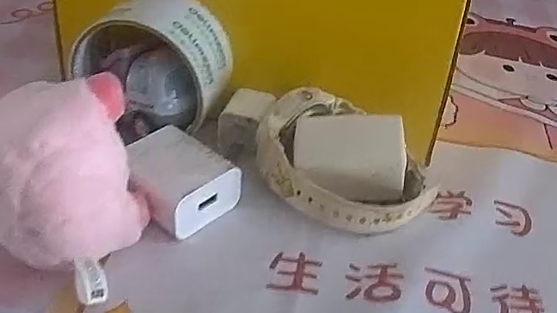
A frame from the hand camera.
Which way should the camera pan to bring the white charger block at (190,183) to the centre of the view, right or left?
left
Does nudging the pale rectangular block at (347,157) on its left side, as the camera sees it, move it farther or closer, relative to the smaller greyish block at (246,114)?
farther
